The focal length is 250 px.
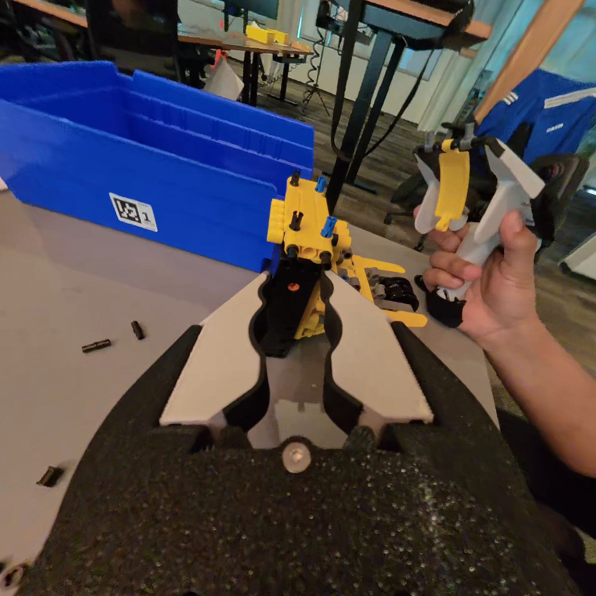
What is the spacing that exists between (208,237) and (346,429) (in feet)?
0.73

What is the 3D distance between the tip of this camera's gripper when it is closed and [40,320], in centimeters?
19.5

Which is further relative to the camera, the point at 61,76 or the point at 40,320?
the point at 61,76

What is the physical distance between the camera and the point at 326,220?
137 mm

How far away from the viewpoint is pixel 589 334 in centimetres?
166.2

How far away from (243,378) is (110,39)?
2.02 m

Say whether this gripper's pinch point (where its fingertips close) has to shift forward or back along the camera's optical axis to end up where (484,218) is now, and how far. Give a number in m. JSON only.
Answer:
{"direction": "forward", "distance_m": 0.046}

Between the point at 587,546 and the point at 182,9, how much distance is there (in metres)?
7.47

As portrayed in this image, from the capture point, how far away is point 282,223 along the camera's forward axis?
0.13 metres

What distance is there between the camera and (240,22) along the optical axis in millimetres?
4612

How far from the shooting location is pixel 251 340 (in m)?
0.09

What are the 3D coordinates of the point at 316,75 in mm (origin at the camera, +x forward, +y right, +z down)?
(4684, 340, -4166)

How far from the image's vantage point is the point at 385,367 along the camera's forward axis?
7.7cm

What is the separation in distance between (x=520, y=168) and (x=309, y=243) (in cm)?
17.8

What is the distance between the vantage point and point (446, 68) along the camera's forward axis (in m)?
4.71

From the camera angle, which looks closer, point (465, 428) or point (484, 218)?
point (465, 428)

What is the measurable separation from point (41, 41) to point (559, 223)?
15.776ft

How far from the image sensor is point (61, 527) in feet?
0.15

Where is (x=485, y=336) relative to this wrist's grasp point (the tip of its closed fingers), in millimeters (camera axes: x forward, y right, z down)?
(112, 198, 55)

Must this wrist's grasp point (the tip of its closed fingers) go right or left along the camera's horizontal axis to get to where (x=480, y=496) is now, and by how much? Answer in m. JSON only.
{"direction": "right", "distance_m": 0.036}

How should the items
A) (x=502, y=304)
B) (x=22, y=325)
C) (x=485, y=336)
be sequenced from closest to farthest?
(x=22, y=325) < (x=502, y=304) < (x=485, y=336)

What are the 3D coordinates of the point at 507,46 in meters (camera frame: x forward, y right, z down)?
(3.622, 3.033, -3.640)

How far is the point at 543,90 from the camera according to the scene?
149.6 cm

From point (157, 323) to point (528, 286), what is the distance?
33.0 centimetres

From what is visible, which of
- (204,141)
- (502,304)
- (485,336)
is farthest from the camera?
(204,141)

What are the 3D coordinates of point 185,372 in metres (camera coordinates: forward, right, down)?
(0.075, -0.034, 0.022)

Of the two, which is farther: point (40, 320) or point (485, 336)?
point (485, 336)
